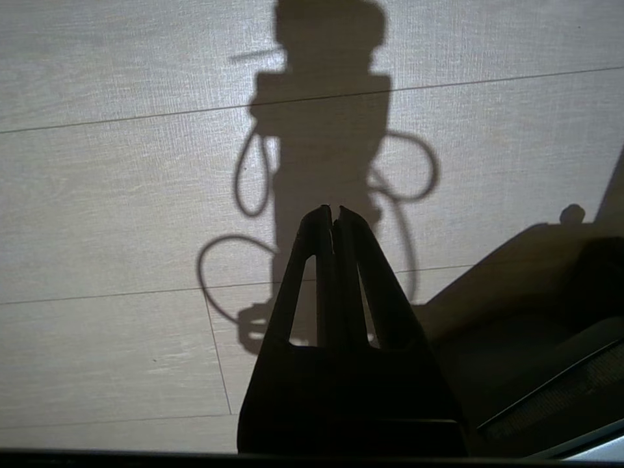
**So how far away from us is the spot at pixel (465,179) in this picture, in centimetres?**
44.6

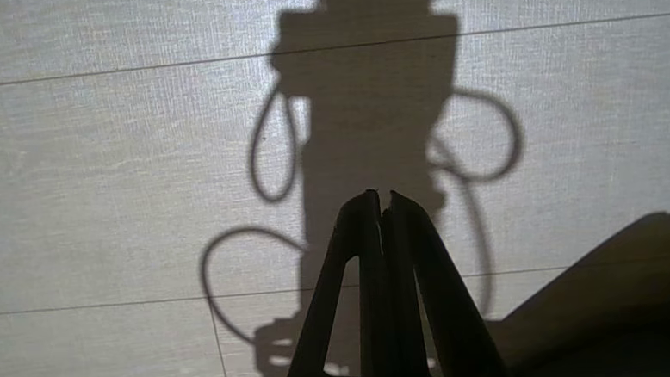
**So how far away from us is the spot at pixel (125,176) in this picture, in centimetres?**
45.2

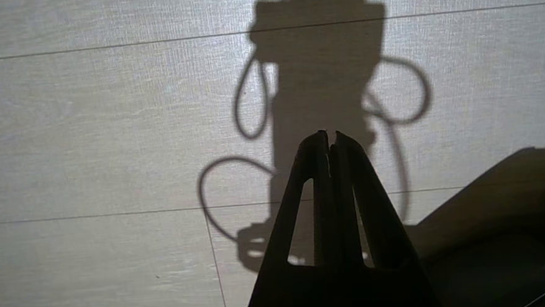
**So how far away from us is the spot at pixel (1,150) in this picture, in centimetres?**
49.1

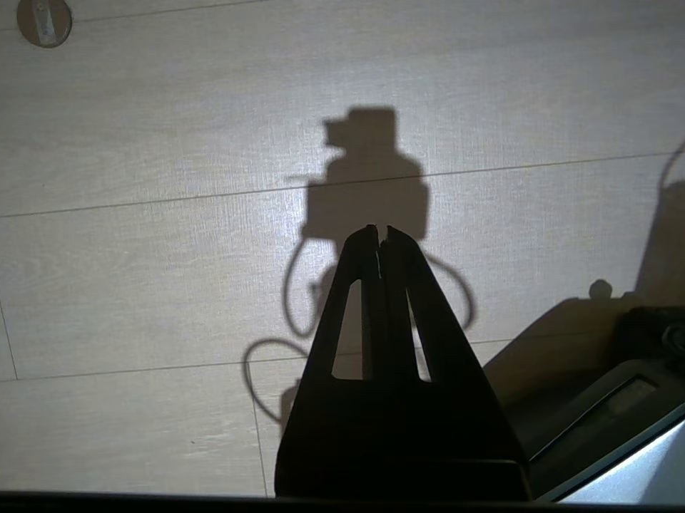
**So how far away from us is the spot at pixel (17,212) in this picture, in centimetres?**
52.9

